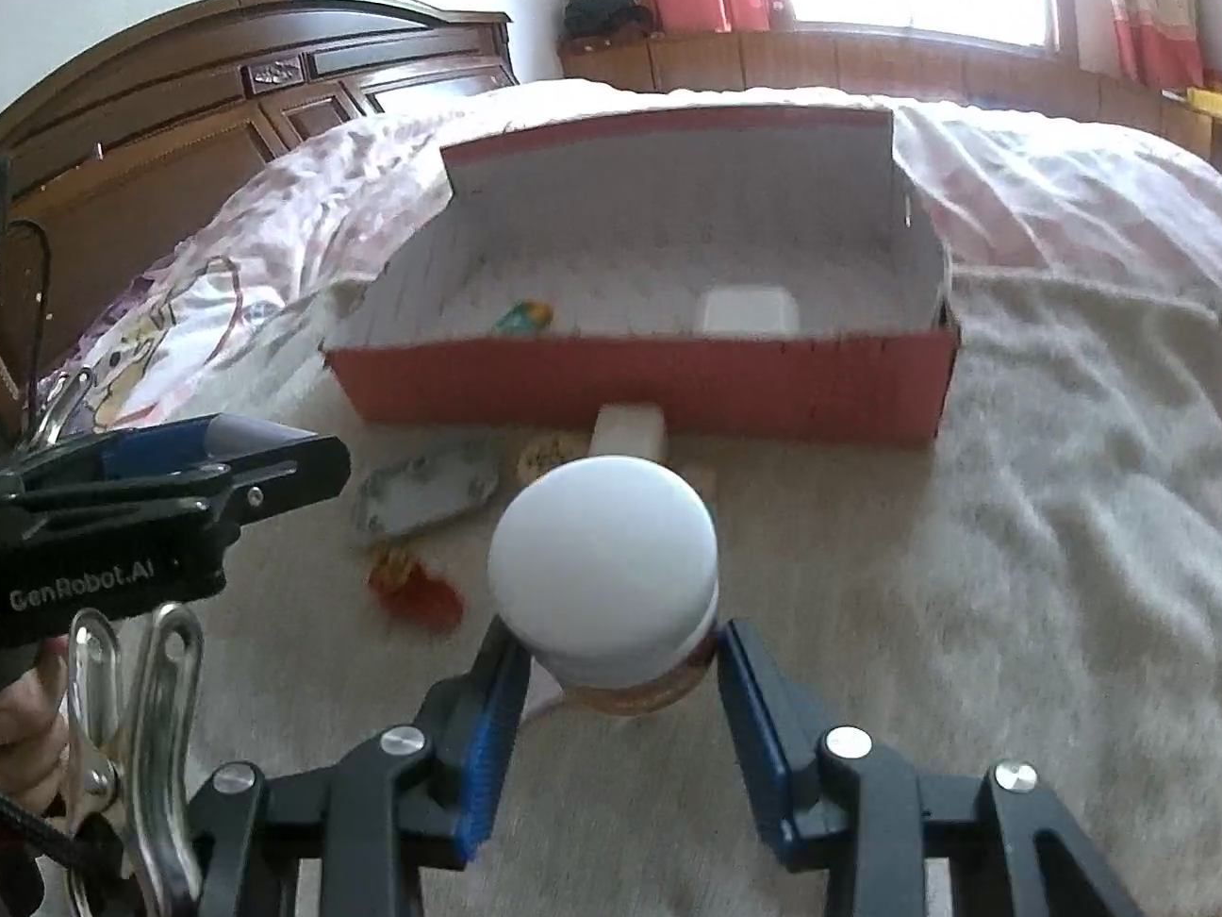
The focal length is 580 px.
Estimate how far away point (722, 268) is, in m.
0.307
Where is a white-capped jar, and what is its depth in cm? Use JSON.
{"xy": [604, 570], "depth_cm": 9.4}
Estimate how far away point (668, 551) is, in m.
0.095
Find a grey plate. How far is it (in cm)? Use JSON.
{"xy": [430, 490], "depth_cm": 23.3}
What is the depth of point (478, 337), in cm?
21.6
